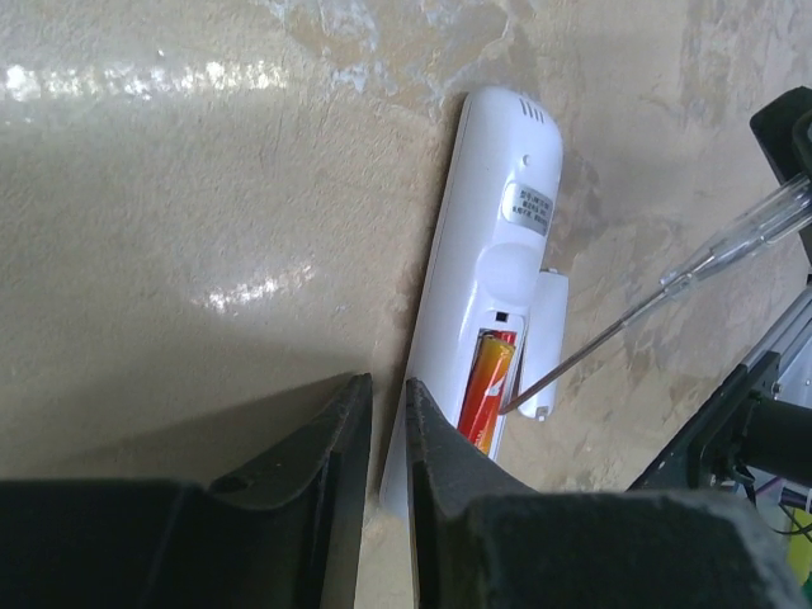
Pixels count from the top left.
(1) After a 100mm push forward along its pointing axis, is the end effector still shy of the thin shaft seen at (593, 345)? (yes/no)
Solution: no
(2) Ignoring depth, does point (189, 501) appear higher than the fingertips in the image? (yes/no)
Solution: no
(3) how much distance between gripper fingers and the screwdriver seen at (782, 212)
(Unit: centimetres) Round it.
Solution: 12cm
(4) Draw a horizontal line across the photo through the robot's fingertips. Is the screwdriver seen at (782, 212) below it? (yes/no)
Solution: no
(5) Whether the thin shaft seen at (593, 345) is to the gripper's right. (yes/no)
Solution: yes
